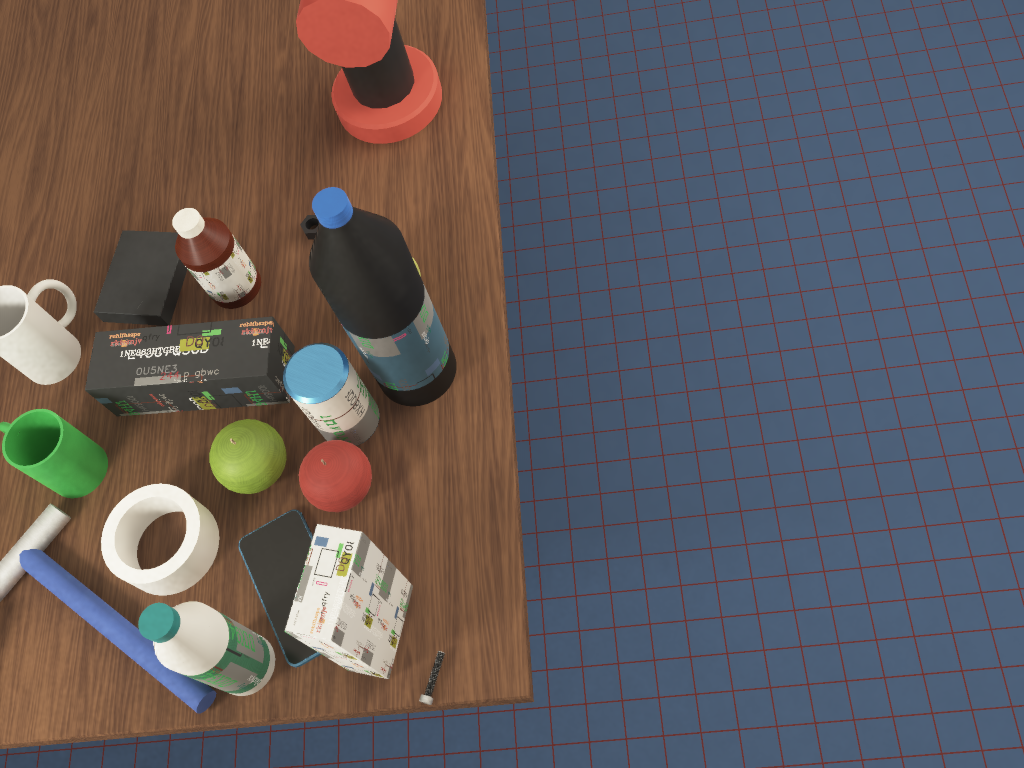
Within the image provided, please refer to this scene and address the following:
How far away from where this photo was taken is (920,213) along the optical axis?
191.7cm

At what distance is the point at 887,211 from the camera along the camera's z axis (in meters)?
1.93

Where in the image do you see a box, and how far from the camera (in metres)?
(142, 280), 1.190 metres

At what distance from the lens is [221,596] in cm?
103.4

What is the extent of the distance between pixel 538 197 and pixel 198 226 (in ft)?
3.54

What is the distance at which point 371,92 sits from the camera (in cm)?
121.0

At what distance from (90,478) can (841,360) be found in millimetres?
1270

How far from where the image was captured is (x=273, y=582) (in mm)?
1023

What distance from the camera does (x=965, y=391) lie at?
175.6cm

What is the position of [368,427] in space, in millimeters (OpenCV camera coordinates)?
(-150, 45, 1067)

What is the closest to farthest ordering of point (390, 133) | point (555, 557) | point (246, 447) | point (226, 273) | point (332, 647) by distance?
point (332, 647) → point (246, 447) → point (226, 273) → point (390, 133) → point (555, 557)

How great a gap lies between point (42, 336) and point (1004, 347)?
4.994ft

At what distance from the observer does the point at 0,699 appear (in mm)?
1022

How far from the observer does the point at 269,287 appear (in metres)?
1.19

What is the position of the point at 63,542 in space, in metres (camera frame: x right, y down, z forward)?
(-0.477, 0.168, 1.086)

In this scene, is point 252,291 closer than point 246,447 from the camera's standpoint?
No

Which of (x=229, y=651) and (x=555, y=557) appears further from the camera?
(x=555, y=557)

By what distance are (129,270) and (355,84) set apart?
344 mm
